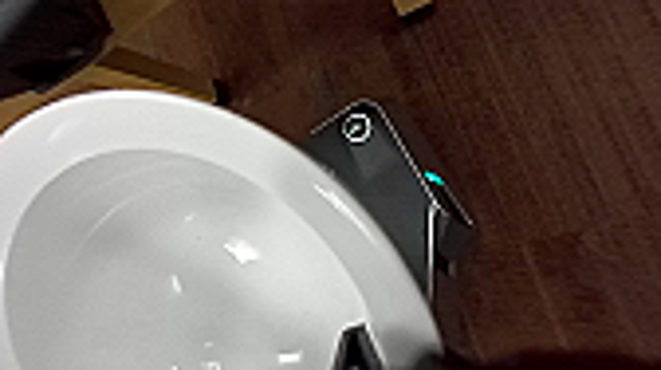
In camera coordinates, the large white bowl near (167, 246) has a depth of 168 millimeters.
In camera coordinates, the surface at (631, 218) has a depth of 735 millimeters.
In camera coordinates, the surface at (312, 33) has a depth of 1041 millimeters.
In camera coordinates, the surface at (540, 29) has a depth of 789 millimeters.
In camera coordinates, the surface at (501, 234) has a depth of 842 millimeters.
In camera coordinates, the surface at (308, 120) has a depth of 1059 millimeters.
For the surface at (72, 214) versus the surface at (407, 301), closer to the camera is the surface at (407, 301).
